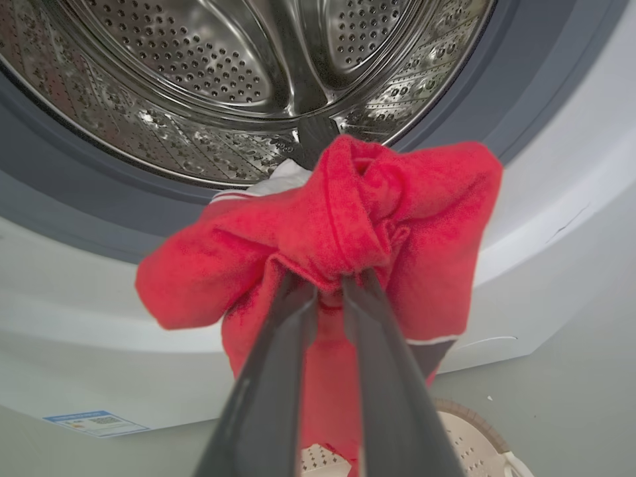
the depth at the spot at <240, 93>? 53.6 centimeters
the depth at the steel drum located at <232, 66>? 50.2 centimeters
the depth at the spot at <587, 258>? 25.9 centimeters
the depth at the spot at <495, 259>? 25.3 centimeters
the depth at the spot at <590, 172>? 20.3 centimeters
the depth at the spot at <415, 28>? 46.1 centimeters
